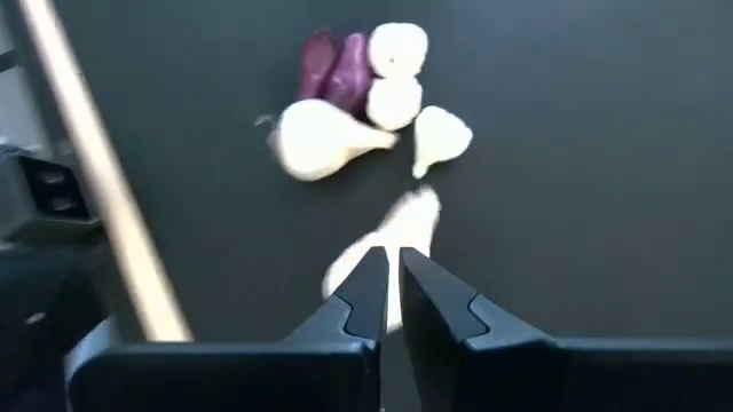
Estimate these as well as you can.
1. Suppose the whitish garlic bulb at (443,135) is centered in the frame; which way should the camera turn to center the thin white strip instead, left or right?
left
2. If every pixel's y is replaced by the image height minus y, which side of the whitish garlic bulb does the thin white strip land on, right or left?
left
3. Moving your eyes upward from the bottom of the picture, which do you hit first: the thin white strip or the whitish garlic bulb?
the thin white strip
